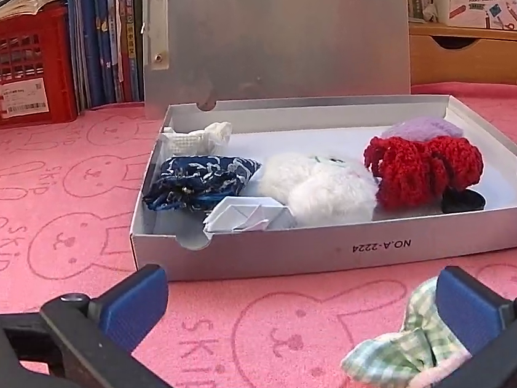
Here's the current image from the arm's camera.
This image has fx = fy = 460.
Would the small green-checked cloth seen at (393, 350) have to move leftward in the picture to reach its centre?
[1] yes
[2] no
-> [1]
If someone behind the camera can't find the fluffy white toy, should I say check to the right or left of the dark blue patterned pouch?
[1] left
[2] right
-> [2]
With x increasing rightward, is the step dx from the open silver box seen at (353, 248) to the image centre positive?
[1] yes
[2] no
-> [2]
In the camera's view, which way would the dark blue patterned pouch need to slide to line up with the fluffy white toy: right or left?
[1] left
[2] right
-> [2]
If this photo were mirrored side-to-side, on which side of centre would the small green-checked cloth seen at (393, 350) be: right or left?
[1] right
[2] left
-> [2]
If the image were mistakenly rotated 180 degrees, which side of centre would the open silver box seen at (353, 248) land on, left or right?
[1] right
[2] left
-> [2]
